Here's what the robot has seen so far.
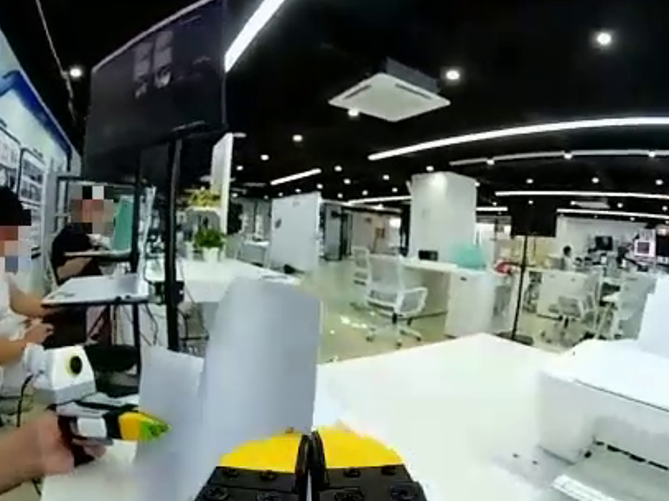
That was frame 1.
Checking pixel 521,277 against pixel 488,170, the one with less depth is pixel 521,277.
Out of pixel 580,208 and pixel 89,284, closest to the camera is pixel 89,284.
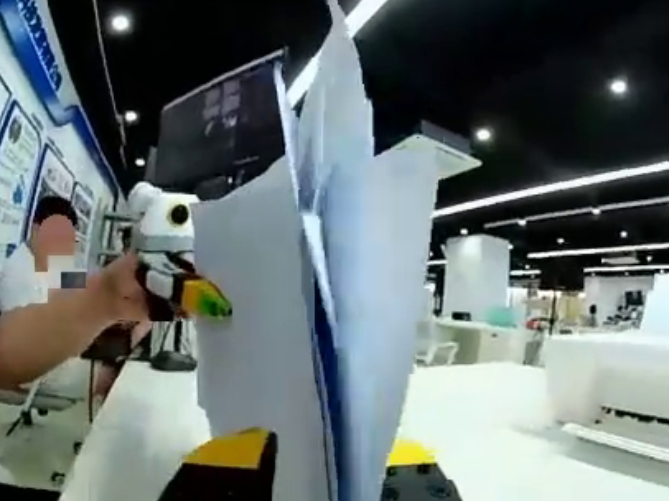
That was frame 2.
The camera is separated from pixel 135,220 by 34 centimeters.
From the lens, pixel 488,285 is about 556 centimeters away.
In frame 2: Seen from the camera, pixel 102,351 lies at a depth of 119 centimeters.
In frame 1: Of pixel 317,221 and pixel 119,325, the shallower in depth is pixel 119,325.
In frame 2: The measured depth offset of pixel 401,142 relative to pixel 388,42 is 93 centimeters.
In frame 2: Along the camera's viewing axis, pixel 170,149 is 111 centimeters out.
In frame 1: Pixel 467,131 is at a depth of 442 centimeters.
